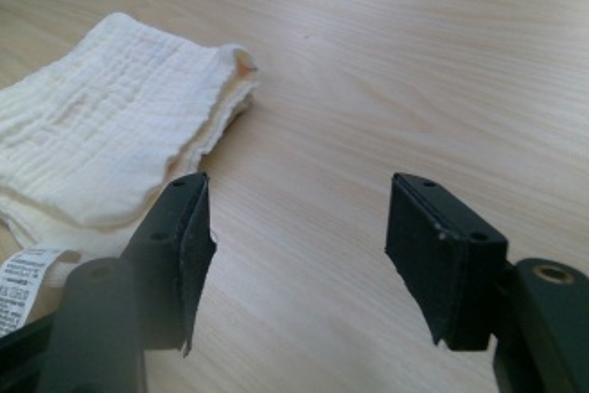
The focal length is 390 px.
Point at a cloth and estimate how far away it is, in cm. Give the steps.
Position in the image: (69, 148)
Edge pixels: (0, 215), (178, 37)
Apparent size = √((178 - 0)² + (215 - 37)²) = 252 px
True size ≈ 14.2 cm
Distance = focal length · true size / apparent size = 390 · 14.2 / 252 = 22.0 cm
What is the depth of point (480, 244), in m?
0.07
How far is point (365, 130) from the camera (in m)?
0.21
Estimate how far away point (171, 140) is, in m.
0.21
